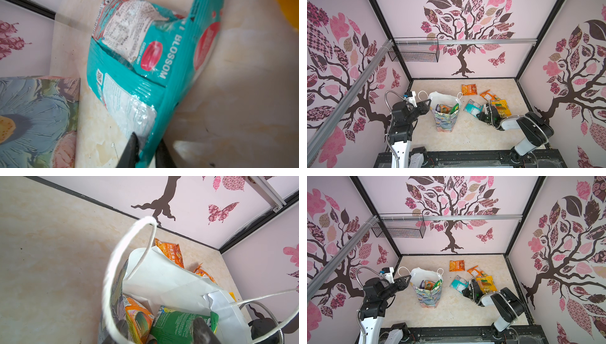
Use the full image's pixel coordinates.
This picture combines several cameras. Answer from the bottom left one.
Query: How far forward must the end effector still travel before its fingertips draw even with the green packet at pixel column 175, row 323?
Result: 0.119 metres.
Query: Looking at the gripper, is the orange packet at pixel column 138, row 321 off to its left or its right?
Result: Left.
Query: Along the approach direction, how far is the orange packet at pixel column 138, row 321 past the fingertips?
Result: 0.120 metres.
